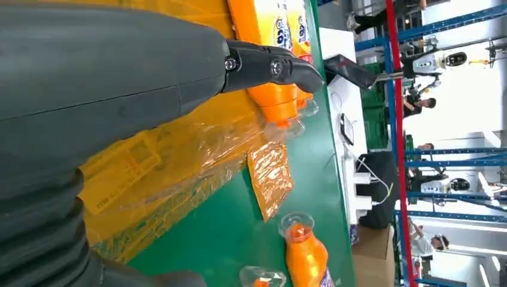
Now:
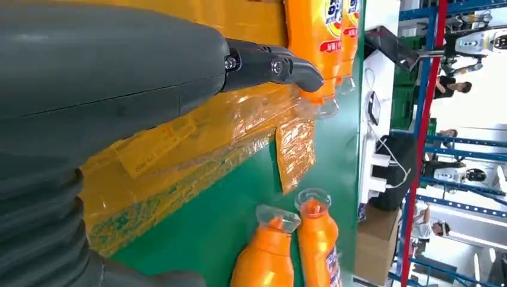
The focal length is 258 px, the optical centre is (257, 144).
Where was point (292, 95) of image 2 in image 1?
[259, 122]
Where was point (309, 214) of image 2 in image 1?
[294, 239]
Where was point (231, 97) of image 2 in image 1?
[195, 127]
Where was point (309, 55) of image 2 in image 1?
hidden
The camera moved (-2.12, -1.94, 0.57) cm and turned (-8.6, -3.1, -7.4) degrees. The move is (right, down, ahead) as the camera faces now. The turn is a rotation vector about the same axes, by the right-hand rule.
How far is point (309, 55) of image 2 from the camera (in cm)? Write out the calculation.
Match in image 1: hidden, so can't triangulate
Depth by eye ≈ 33.1 cm
